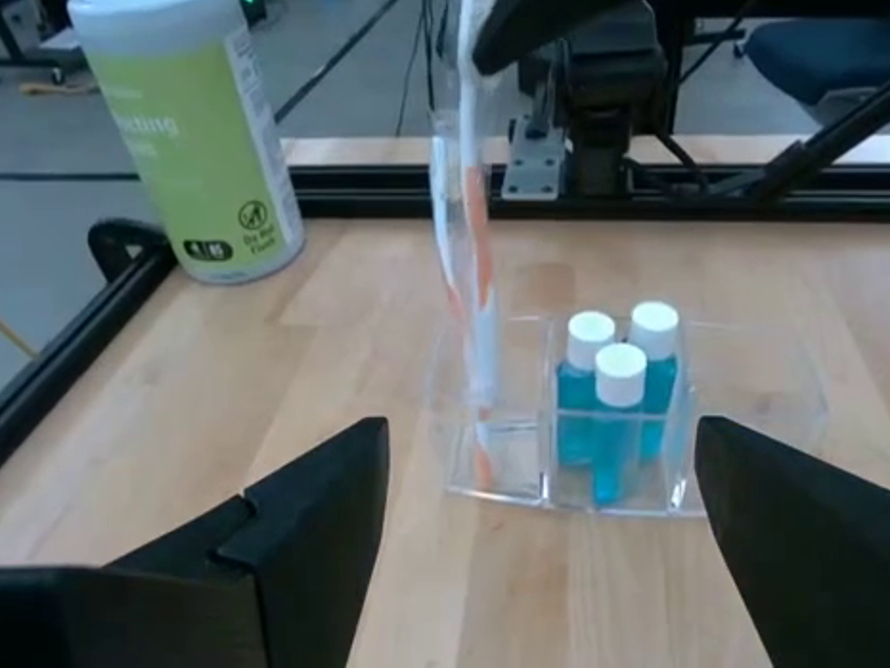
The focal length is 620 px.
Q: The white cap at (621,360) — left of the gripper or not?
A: No
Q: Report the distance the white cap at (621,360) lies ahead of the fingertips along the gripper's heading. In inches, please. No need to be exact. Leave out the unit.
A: 6
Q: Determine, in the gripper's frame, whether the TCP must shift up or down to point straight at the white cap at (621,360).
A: down
